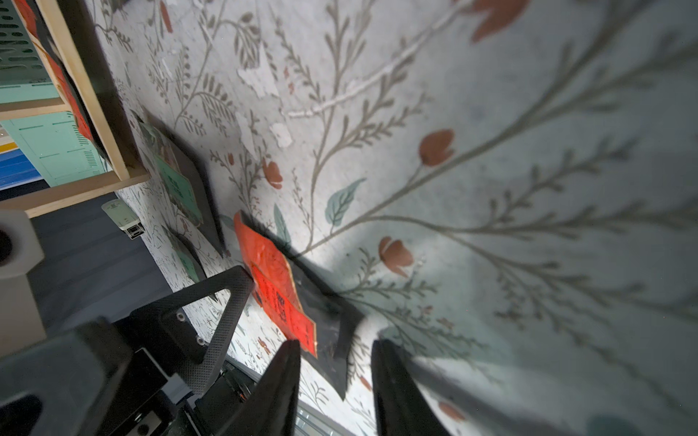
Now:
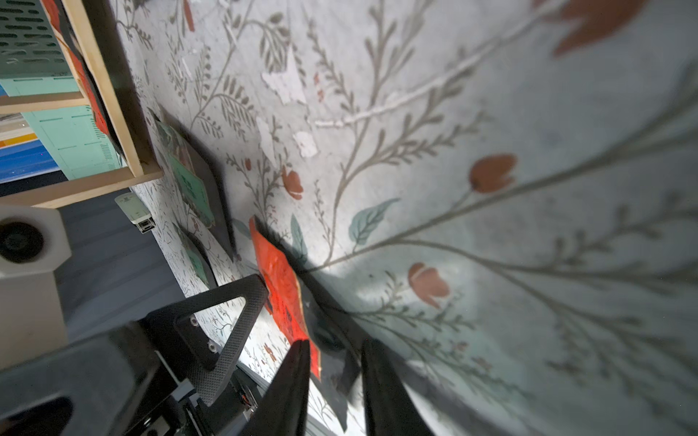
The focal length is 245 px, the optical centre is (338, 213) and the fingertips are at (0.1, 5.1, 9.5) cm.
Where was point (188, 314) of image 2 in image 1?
[174, 309]
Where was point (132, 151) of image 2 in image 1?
[116, 154]
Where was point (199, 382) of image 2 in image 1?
[189, 375]
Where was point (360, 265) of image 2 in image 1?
[337, 245]
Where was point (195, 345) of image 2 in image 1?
[182, 340]
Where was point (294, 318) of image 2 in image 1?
[287, 299]
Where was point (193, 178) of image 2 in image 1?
[179, 177]
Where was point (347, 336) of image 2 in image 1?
[337, 311]
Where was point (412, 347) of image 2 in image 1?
[388, 317]
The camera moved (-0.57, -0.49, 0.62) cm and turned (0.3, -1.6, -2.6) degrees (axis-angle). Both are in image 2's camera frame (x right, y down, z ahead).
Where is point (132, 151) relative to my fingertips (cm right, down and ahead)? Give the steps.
Match in image 1: (116, 154)
Lens distortion: small
Corrected for the turn = (116, 154) rotated by (-0.3, 1.6, 2.6) degrees = (131, 147)
Parallax in y = 147 - 151 = -4 px, too small to triangulate
Depth ≈ 22.4 cm
Right of the camera ≈ -18.9 cm
Down from the camera ≈ -5.3 cm
Offset = (right, down, depth) - fingertips = (-18.9, -5.3, 22.4) - (0.1, 5.1, 9.5) = (-19.0, -10.4, 12.9) cm
Between the fingers? no
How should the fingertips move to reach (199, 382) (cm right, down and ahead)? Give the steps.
Match in image 1: (189, 375)
Lens distortion: small
Corrected for the turn = (189, 375) rotated by (-0.3, 1.6, 2.6) degrees = (191, 367)
Parallax in y = 367 - 382 = -15 px
Pixels from centre = 367 - 213 = 154 px
Depth = (focal length · move down - pixels from centre · move ahead) / parallax = (245 · (-0.49) - 154 · 0.62) / (-15) = (-120.05 - 95.48) / (-15) = -215.53 / (-15) = 14.4 cm
Right of the camera ≈ -8.2 cm
Down from the camera ≈ 9.3 cm
Offset = (right, down, depth) - fingertips = (-8.2, 9.3, 14.4) - (0.1, 5.1, 9.5) = (-8.3, 4.2, 4.9) cm
Between the fingers? no
